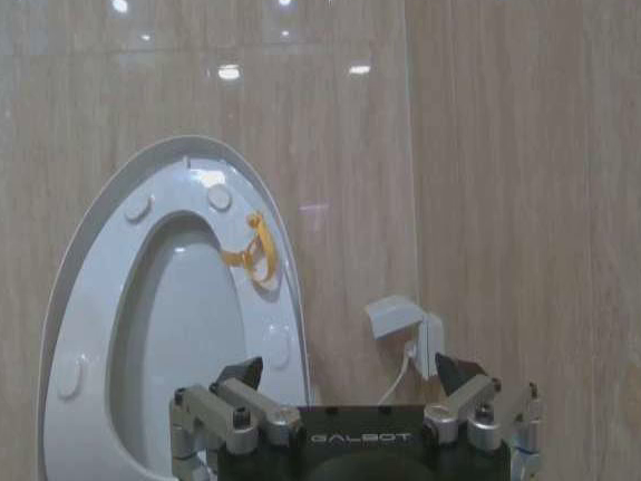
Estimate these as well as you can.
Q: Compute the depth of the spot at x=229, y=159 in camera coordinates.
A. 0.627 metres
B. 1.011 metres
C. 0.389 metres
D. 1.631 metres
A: A
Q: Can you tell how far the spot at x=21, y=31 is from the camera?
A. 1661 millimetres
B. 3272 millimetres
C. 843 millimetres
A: C
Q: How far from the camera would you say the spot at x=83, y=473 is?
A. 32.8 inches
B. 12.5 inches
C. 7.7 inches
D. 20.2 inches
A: D
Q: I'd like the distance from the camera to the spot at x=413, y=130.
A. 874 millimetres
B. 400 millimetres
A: A
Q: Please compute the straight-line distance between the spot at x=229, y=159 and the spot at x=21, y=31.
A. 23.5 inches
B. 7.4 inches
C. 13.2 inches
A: A
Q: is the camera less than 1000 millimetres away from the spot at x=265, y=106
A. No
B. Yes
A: B
